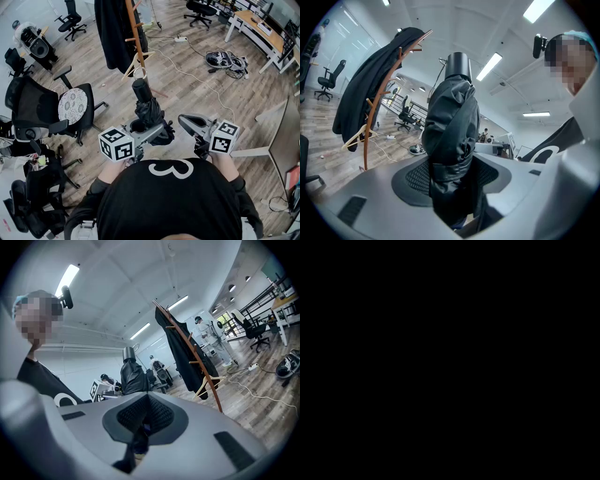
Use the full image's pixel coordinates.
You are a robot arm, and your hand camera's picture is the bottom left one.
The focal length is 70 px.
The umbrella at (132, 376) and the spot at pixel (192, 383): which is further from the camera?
spot at pixel (192, 383)

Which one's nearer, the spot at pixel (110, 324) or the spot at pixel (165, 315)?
spot at pixel (165, 315)

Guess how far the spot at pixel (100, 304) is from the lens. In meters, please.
1.915

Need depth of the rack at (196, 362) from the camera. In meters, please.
0.579

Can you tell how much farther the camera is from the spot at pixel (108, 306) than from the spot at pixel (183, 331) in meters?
1.516

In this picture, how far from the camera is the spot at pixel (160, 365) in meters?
3.345

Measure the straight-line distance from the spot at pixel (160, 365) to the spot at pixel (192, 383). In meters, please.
2.683

